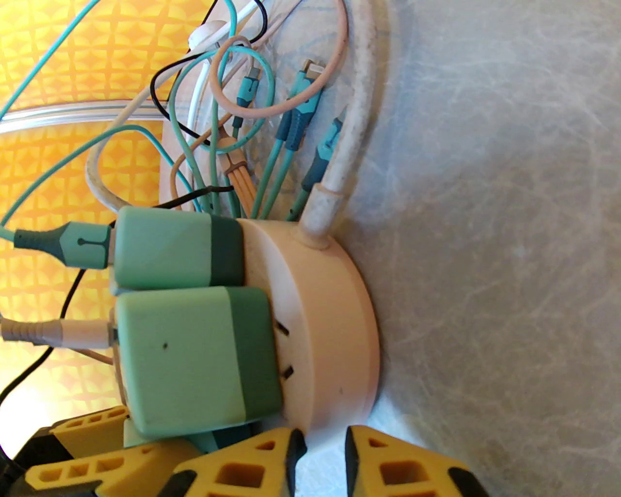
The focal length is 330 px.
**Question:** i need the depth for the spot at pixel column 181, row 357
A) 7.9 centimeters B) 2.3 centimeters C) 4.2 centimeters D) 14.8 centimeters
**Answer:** A) 7.9 centimeters

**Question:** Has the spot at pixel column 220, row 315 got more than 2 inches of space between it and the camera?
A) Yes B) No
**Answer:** A) Yes

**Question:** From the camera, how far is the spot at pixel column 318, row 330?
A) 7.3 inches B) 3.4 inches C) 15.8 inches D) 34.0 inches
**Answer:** B) 3.4 inches

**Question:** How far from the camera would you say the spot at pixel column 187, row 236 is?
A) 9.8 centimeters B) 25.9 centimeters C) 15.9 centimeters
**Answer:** A) 9.8 centimeters

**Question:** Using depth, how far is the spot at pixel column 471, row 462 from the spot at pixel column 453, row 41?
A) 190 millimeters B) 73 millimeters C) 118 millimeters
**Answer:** C) 118 millimeters

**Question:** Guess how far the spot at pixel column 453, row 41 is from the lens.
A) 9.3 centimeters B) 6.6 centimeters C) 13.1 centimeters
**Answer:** B) 6.6 centimeters

